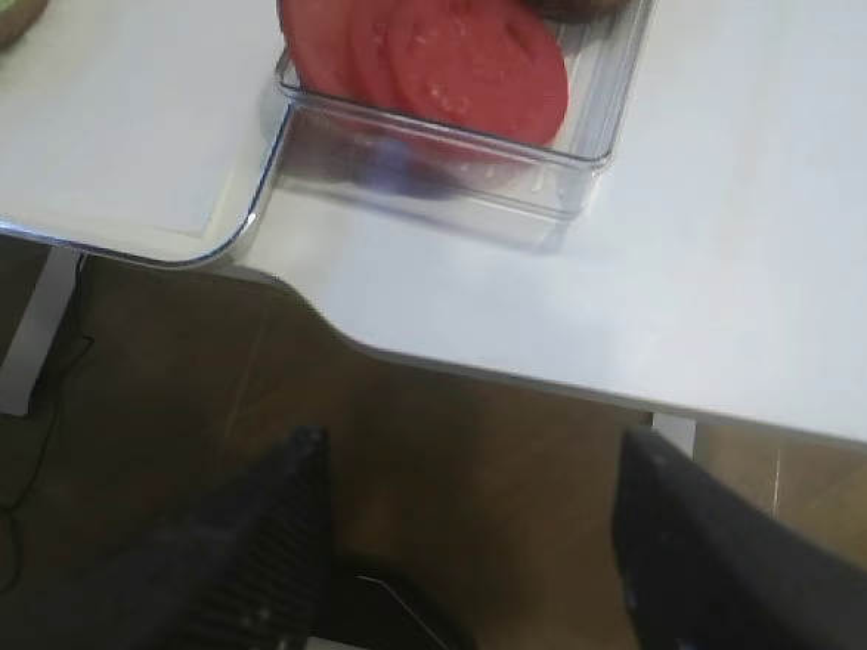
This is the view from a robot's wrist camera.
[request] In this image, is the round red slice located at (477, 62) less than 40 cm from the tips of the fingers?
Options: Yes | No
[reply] Yes
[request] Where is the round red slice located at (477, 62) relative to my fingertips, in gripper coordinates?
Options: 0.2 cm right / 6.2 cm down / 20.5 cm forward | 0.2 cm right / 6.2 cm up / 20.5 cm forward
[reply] 0.2 cm right / 6.2 cm up / 20.5 cm forward
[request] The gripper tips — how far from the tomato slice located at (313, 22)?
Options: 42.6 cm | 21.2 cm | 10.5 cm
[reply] 21.2 cm
